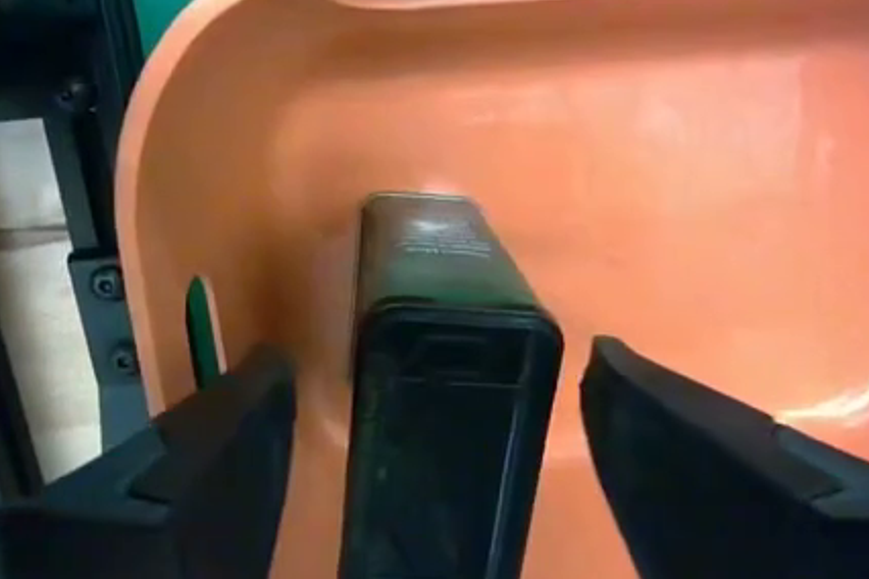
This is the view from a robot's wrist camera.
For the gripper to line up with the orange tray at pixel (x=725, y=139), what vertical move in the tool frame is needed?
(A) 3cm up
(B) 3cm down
(A) 3cm up
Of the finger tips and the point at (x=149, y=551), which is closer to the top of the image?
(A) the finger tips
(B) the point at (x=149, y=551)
(A) the finger tips
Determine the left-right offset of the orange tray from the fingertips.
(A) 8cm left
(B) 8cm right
(B) 8cm right
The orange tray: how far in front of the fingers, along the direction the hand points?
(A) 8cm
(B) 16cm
(A) 8cm
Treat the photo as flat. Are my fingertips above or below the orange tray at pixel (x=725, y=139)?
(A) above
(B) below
(B) below
